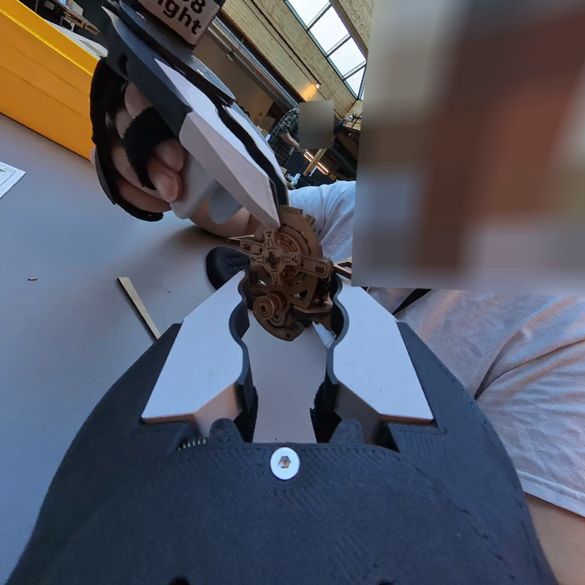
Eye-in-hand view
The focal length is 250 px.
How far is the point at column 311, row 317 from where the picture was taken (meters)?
0.135m
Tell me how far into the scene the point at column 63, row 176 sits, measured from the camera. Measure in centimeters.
28.5cm
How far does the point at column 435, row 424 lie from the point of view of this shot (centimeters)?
6.1cm
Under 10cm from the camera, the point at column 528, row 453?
no
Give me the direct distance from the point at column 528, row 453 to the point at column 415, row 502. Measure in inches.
10.7in
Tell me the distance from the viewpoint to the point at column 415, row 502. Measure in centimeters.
4.5cm
